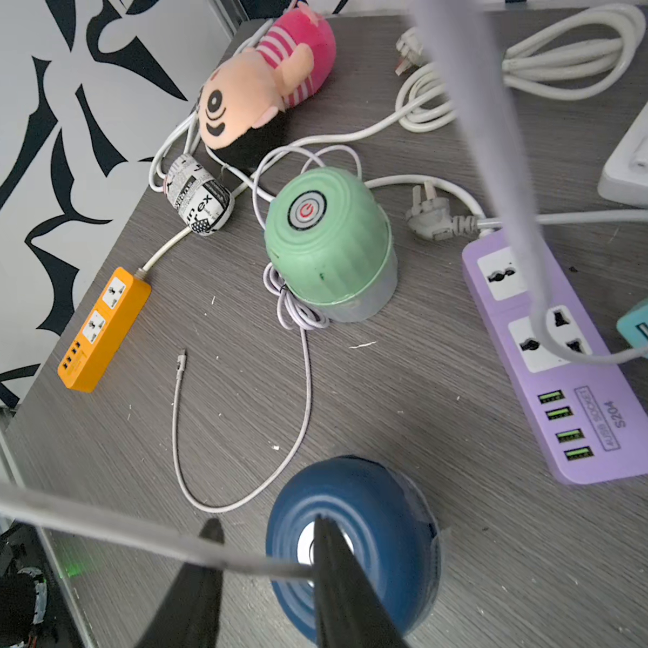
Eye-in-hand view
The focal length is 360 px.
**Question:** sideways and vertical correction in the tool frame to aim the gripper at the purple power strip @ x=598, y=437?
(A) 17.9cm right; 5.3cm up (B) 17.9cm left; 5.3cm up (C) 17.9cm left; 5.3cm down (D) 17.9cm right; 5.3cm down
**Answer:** D

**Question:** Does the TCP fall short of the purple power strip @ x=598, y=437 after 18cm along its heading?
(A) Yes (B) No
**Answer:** B

